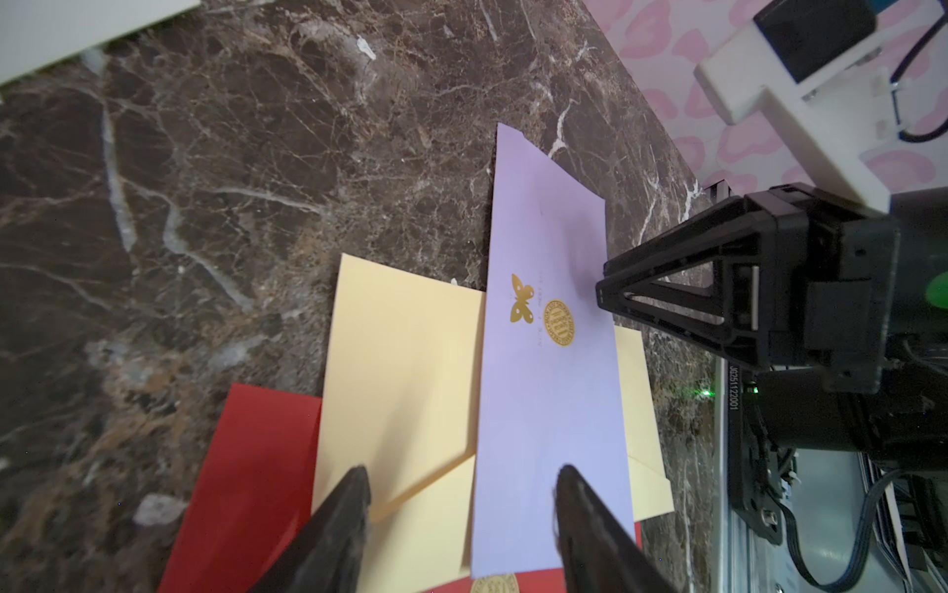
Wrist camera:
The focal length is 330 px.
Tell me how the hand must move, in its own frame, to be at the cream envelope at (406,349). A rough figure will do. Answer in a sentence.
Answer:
Head 2 centimeters to the left, 1 centimeter up and 5 centimeters forward.
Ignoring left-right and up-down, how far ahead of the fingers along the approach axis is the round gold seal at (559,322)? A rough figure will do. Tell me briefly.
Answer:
Roughly 11 centimeters.
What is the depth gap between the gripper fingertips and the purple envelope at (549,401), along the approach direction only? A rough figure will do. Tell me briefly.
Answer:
Close to 7 centimeters.
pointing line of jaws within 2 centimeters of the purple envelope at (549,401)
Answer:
no
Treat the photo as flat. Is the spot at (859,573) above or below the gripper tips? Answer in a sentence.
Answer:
In the photo, the spot at (859,573) is below the gripper tips.
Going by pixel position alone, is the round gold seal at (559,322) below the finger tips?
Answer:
No.
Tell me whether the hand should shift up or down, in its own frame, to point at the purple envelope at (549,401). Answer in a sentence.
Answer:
In the tool frame, the vertical direction toward the purple envelope at (549,401) is down.
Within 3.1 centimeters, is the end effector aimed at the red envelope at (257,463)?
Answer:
no
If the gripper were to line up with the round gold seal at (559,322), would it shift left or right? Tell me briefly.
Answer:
Looks like right.
